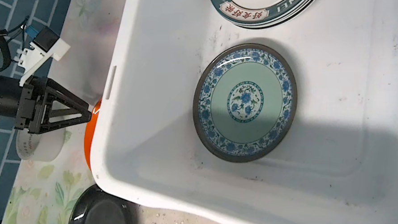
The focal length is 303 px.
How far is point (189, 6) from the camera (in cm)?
43.7
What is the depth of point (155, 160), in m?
0.380
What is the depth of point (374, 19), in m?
0.357
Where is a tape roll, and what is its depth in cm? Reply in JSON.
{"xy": [39, 145], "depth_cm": 57.8}
